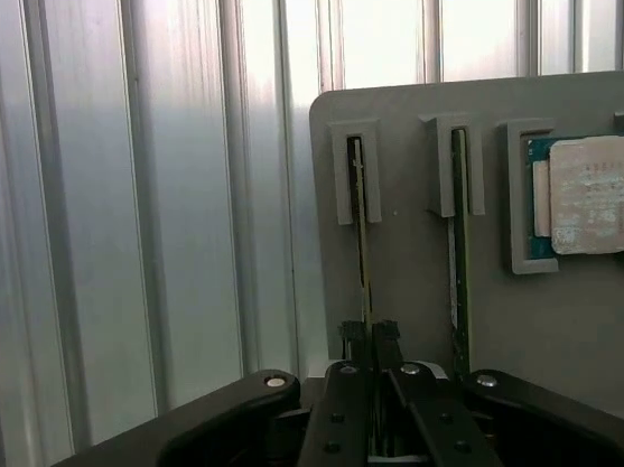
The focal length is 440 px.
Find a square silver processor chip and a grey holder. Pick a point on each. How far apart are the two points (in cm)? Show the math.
Square silver processor chip: pixel (596, 195), depth ~ 16.0 cm
Grey holder: pixel (413, 267), depth ~ 17.6 cm
Offset across the image ~ 7.0 cm
Depth offset = 17.6 - 16.0 = 1.6 cm
Distance = sqrt(offset across the image**2 + depth offset**2) = sqrt(7.0**2 + 1.6**2) = 7.2 cm
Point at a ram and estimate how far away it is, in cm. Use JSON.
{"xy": [361, 221], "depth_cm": 15.5}
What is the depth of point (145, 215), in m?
0.186
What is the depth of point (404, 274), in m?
0.176
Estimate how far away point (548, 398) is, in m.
0.088
